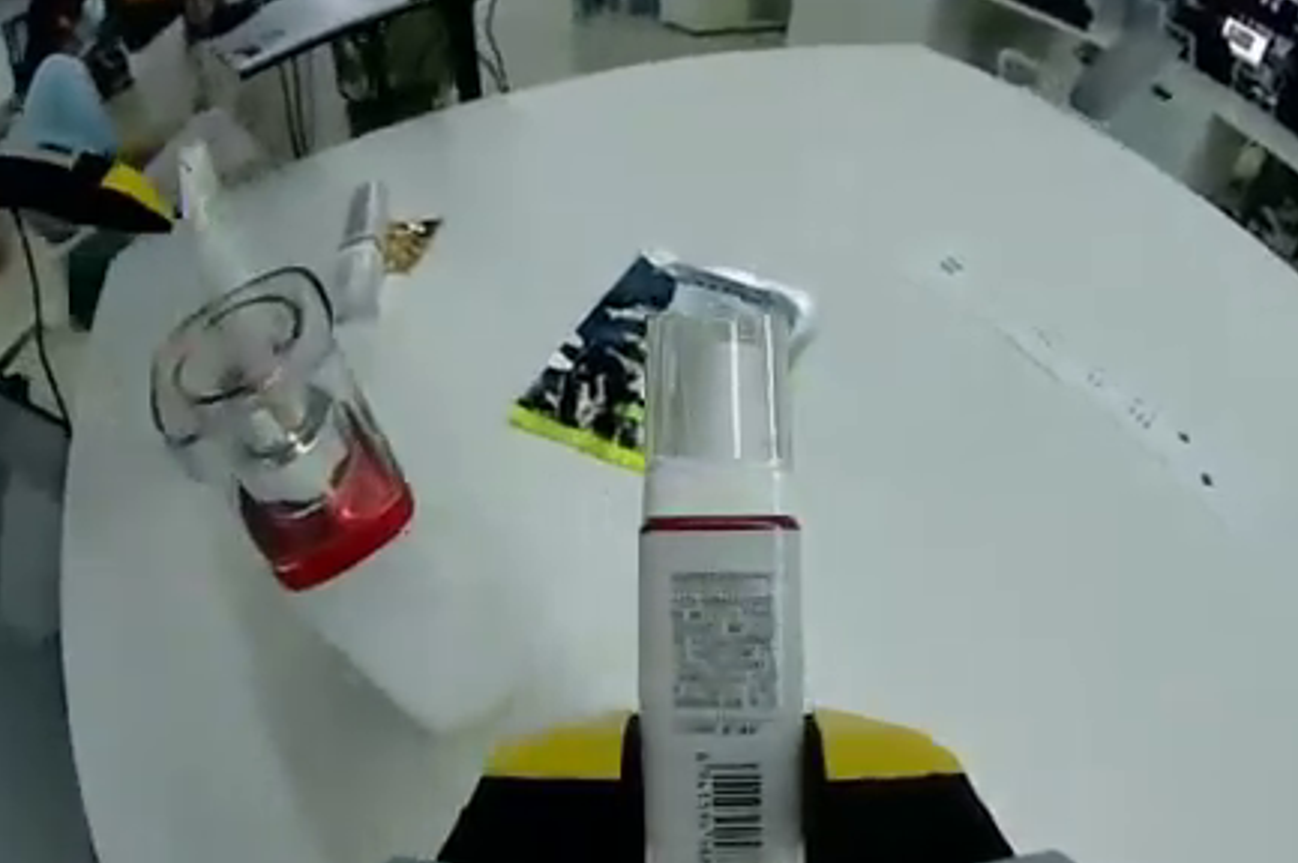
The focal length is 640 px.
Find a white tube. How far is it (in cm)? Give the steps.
Pixel: (717, 705)
Endpoints: (640, 608), (801, 608)
Apparent size = 801 - 640 = 161 px
True size: about 2.7 cm
Depth = focal length * true size / apparent size = 640 * 2.7 / 161 = 10.7 cm
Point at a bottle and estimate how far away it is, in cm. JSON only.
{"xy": [283, 435], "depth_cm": 9.2}
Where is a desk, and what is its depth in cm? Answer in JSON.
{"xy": [1041, 528], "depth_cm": 28.1}
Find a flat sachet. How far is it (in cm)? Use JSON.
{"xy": [595, 364], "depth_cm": 32.3}
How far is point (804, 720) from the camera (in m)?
0.10
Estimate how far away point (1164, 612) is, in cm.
25.2
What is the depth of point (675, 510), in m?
0.11
